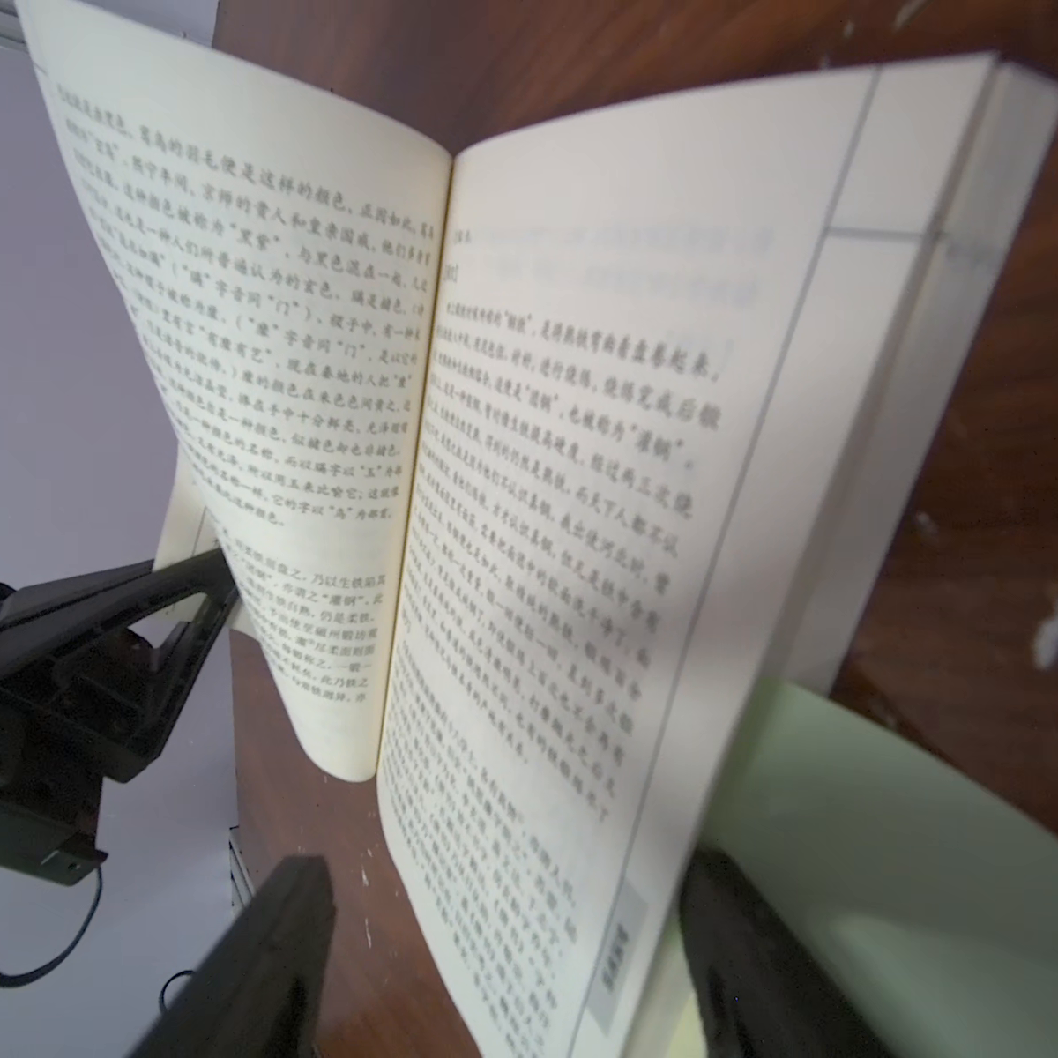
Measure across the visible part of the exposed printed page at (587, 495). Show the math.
Actual span ≈ 21.3 cm
Endpoints: (428, 940), (734, 86)
Span in pixels = √((734 - 428)² + (940 - 86)²) = 907 px
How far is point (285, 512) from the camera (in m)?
0.176
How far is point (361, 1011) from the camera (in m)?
0.270
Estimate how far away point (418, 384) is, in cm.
17.0
